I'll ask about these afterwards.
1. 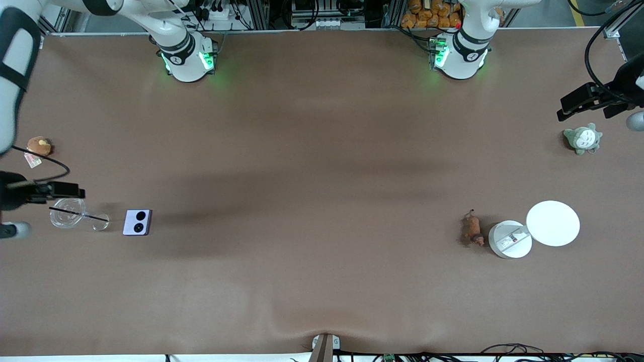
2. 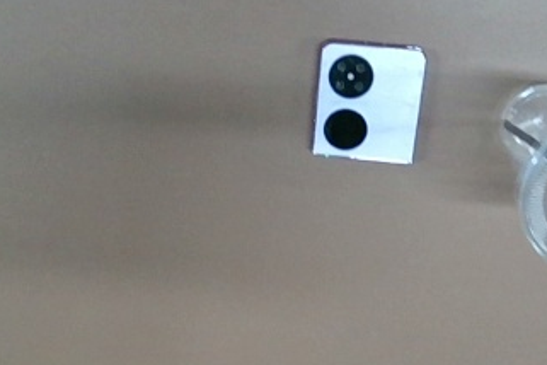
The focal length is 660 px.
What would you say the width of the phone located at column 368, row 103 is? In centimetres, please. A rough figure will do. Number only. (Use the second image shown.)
8
